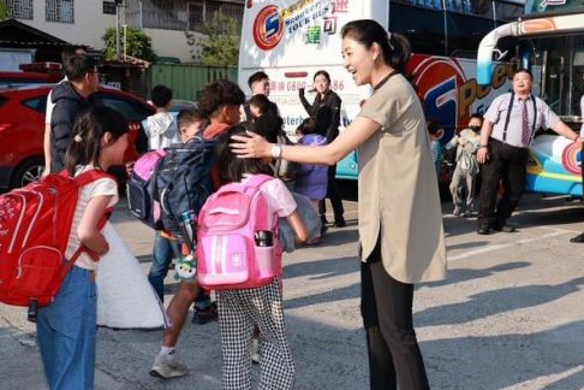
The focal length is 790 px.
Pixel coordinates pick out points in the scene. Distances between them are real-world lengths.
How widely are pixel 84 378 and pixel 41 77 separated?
9.76m

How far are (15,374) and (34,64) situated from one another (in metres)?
10.7

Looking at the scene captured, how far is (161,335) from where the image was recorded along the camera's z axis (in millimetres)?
5197

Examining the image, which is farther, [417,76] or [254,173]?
[417,76]

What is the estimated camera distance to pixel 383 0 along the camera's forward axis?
1064 centimetres

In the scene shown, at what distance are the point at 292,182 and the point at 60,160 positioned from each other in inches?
64.3

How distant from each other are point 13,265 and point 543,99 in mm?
7992

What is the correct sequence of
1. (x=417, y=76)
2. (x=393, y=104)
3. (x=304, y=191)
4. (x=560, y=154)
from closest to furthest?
(x=393, y=104)
(x=304, y=191)
(x=560, y=154)
(x=417, y=76)

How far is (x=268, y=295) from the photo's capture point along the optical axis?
11.8ft

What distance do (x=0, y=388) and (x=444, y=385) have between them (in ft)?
7.97

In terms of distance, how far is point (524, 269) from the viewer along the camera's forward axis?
7.29 meters

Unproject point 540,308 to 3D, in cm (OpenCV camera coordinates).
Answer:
(185, 85, 603)

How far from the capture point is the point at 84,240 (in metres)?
2.93

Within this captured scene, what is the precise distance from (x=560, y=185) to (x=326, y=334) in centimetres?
491

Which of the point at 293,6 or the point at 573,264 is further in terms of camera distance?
the point at 293,6

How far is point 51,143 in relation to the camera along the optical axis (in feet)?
17.3

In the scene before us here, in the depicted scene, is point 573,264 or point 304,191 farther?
point 573,264

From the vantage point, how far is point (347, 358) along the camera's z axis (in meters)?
4.83

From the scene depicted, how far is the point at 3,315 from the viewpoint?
557 centimetres

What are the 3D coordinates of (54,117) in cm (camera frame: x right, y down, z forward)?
(-157, -51, 518)

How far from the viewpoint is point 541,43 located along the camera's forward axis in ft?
31.2

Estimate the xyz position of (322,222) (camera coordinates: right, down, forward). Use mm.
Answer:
(337, 299, 8851)

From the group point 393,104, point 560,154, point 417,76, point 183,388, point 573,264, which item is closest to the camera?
point 393,104
